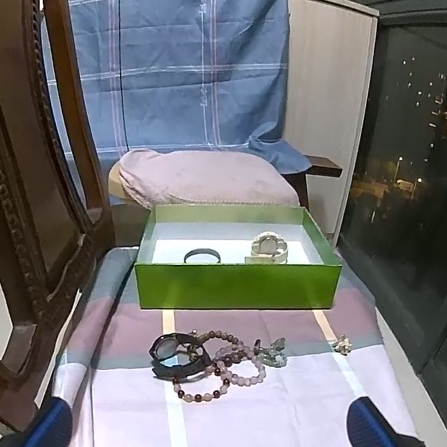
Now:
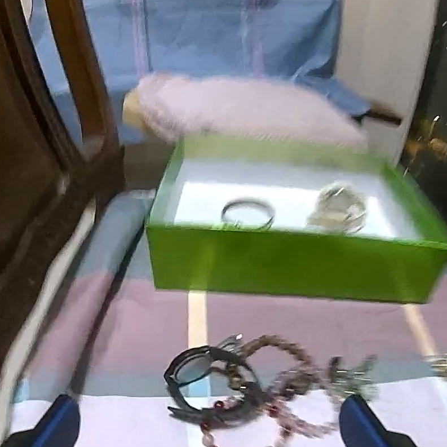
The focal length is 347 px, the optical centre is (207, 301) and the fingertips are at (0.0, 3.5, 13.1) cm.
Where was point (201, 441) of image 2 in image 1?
[173, 389]
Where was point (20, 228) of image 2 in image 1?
[59, 264]
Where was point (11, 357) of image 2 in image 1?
[58, 338]
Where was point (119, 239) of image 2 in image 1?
[115, 277]
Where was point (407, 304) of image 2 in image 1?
[314, 310]
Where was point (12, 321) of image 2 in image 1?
[60, 317]
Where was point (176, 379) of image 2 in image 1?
[156, 355]
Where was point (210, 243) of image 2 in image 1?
[177, 277]
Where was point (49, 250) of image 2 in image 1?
[76, 280]
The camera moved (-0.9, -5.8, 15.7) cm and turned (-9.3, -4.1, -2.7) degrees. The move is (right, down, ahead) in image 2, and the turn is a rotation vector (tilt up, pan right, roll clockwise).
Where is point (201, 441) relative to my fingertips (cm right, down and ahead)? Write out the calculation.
Same point in image 1: (173, 389)
Lens distortion: small
Without the rotation = (173, 389) rotated by (9.3, 4.1, 2.7) degrees = (196, 330)
Disparity in y = 330 - 441 = -111 px
Pixels from centre = 330 - 301 = 29 px
Depth = (focal length × move down - pixels from centre × move ahead) / disparity = (347 × (-5.8) - 29 × 15.7) / (-111) = (-2012.6 - 455.3) / (-111) = -2467.9 / (-111) = 22.2 cm
Right of the camera ≈ -0.4 cm
Down from the camera ≈ 9.5 cm
From the fingertips = (right, down, depth) - fingertips = (-0.4, 9.5, 22.2) - (0.0, 3.5, 13.1) = (-0.4, 6.0, 9.1) cm
Between the fingers? no
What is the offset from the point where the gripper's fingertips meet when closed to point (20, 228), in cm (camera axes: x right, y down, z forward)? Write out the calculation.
Same point in image 1: (59, 264)
Lens distortion: too large to triangulate
Depth by eye ≈ 20.6 cm
Right of the camera ≈ -12.6 cm
Down from the camera ≈ -4.9 cm
From the fingertips = (right, down, depth) - fingertips = (-12.6, -4.9, 20.6) - (0.0, 3.5, 13.1) = (-12.6, -8.4, 7.5) cm
Between the fingers? no
